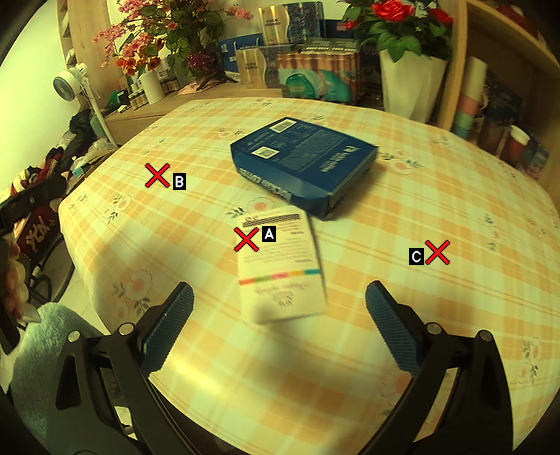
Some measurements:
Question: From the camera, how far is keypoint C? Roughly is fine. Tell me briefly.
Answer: Its depth is about 18 centimetres.

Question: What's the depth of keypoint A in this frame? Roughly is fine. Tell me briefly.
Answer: 20 centimetres or so.

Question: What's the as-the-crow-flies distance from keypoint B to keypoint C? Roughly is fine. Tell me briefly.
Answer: Roughly 41 centimetres.

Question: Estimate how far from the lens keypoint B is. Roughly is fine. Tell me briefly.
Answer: I'd estimate 32 centimetres.

